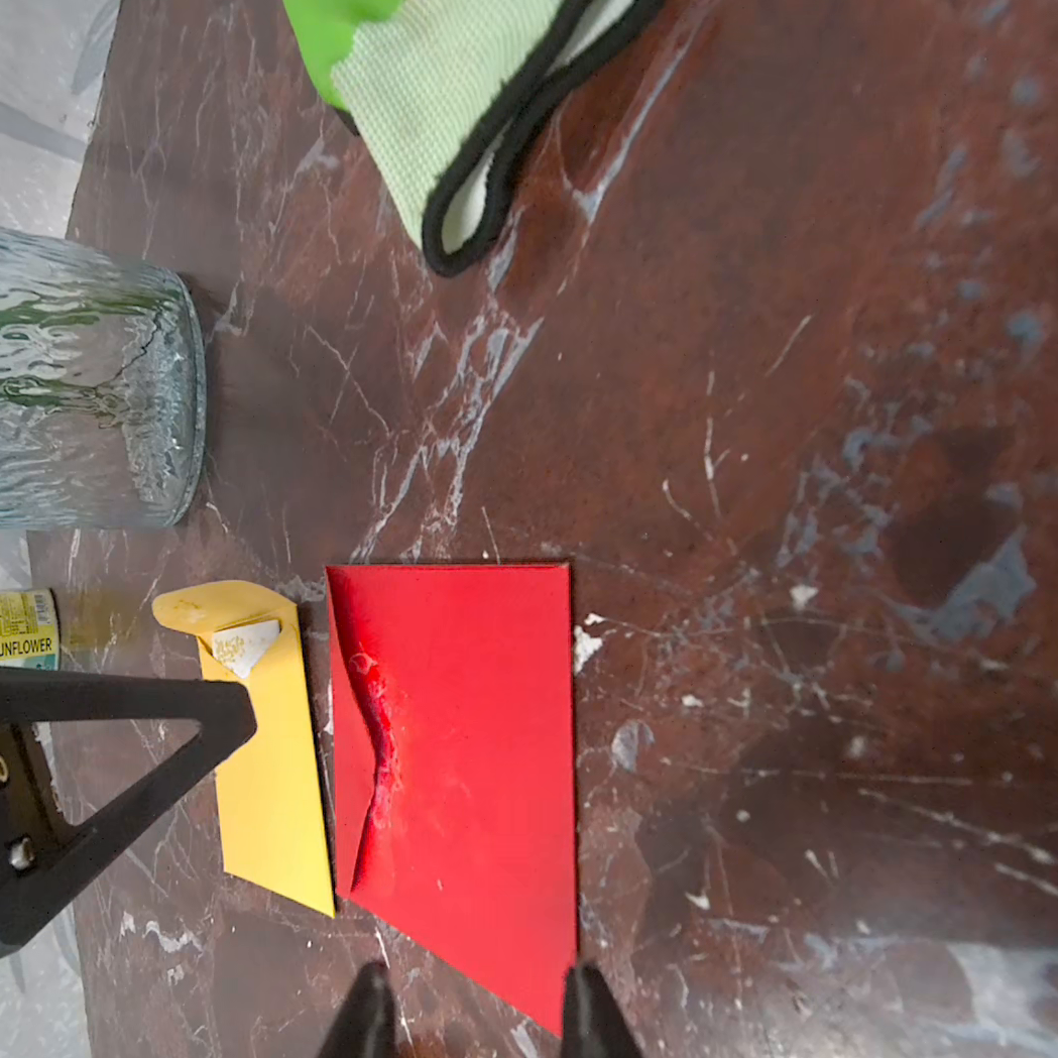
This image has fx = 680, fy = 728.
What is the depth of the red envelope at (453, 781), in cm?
18.5
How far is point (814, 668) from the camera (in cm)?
11.9
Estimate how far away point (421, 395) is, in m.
0.20
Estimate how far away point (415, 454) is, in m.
0.20
